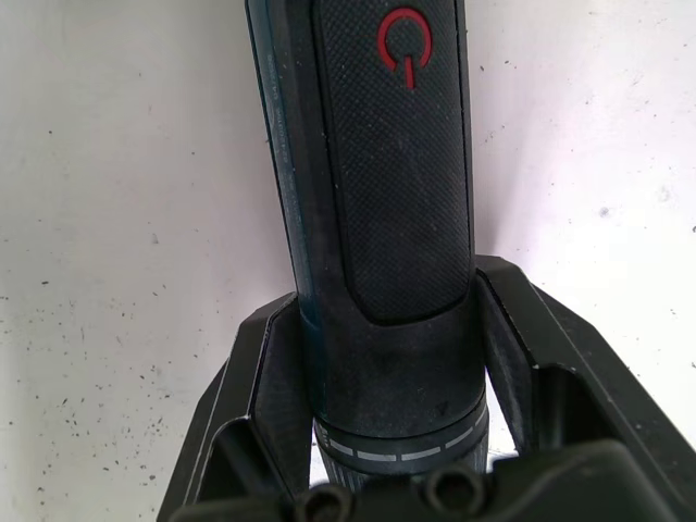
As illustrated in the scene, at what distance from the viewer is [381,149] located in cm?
6.7

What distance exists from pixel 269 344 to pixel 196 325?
43 mm

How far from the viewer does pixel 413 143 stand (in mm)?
68

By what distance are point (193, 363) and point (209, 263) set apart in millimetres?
29

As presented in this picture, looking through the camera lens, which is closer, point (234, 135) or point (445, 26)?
point (445, 26)

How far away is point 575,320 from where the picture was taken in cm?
6.8

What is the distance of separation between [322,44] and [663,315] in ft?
0.374

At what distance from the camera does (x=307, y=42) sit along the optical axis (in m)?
0.062

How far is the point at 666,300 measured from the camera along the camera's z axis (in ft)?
0.373

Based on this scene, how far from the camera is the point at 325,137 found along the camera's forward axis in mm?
66

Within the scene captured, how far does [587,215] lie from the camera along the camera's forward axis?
10.5 centimetres

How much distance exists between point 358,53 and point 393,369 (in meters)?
0.053

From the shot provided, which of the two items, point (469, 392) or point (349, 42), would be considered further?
point (469, 392)

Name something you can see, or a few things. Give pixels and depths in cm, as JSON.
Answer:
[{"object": "screwdriver handle", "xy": [383, 163], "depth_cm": 6.8}]

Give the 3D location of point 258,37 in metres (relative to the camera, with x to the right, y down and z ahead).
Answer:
(-0.015, -0.035, 0.067)

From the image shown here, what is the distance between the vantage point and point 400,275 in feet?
0.242

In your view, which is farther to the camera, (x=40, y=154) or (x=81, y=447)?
(x=81, y=447)

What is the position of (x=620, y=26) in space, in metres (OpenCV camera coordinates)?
(0.058, -0.050, 0.092)
